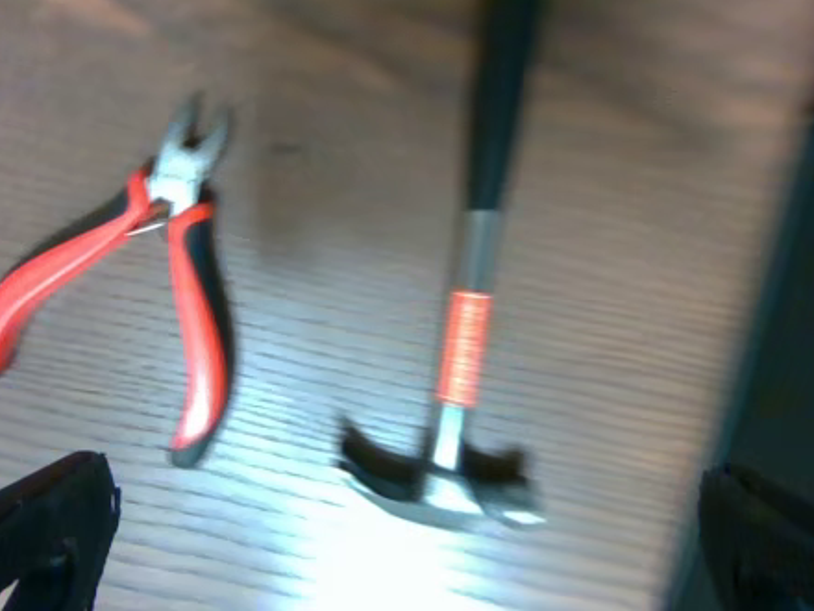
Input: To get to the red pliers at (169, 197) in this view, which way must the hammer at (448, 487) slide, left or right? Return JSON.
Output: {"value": "left"}
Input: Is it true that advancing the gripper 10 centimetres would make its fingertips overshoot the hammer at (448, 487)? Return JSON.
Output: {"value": true}
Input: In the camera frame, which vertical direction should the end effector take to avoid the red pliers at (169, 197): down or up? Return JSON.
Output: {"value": "down"}
